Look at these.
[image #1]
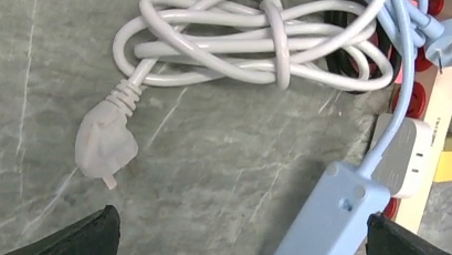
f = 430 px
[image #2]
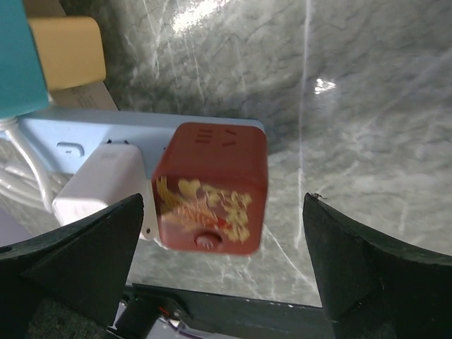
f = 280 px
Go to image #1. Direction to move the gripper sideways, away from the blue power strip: left.
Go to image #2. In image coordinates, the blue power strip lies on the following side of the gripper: left.
